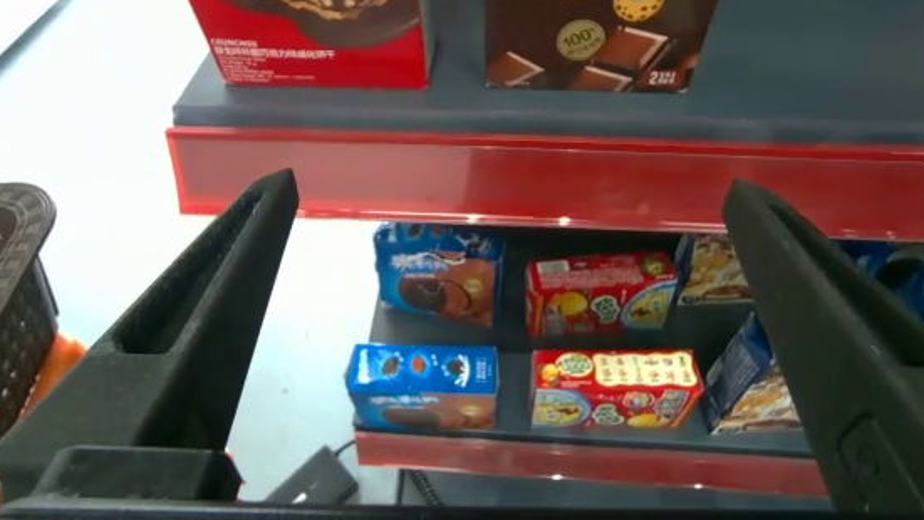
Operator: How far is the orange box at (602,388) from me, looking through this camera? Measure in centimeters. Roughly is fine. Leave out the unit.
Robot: 50
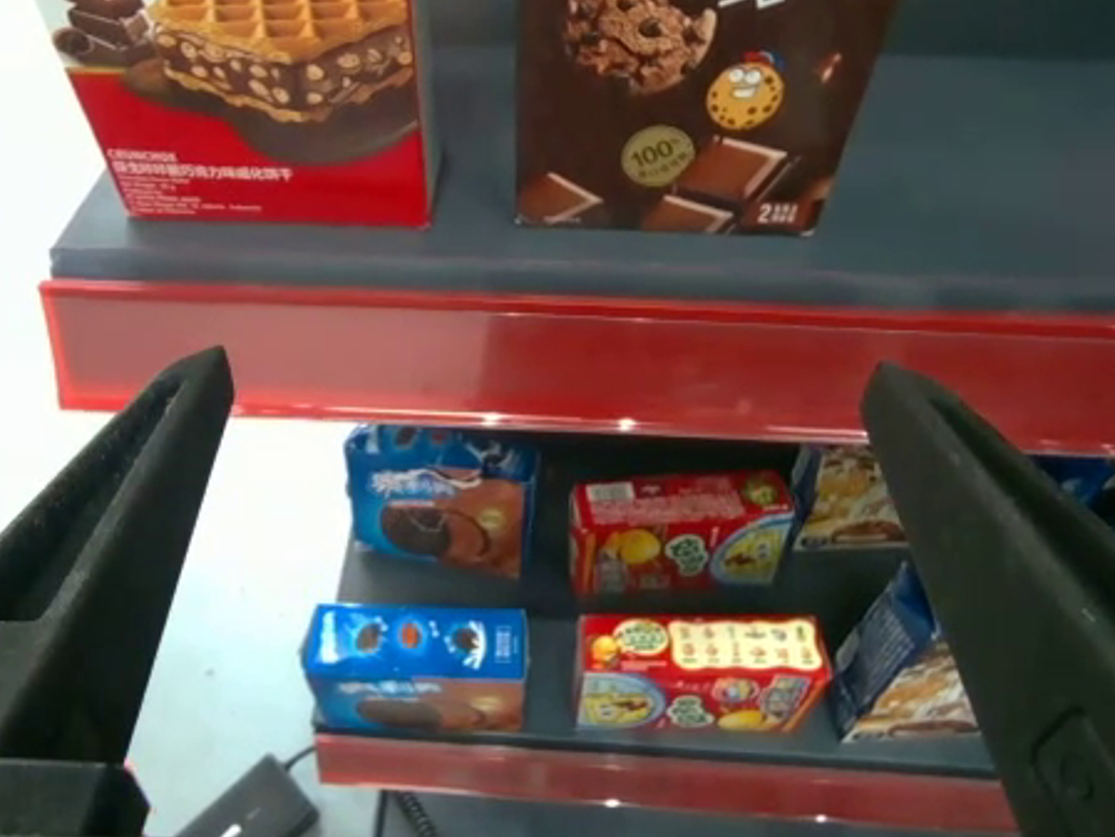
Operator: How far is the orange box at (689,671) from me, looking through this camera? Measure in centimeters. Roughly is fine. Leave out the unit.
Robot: 50
